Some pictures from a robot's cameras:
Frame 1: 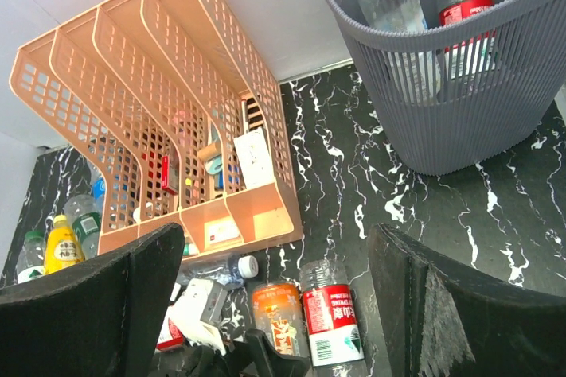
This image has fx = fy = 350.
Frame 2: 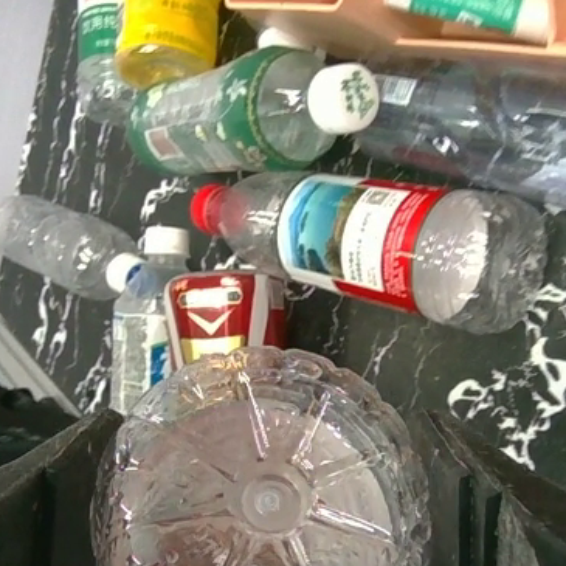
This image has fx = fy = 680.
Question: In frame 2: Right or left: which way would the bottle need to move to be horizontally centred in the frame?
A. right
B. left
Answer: B

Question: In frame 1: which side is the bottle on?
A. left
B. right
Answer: A

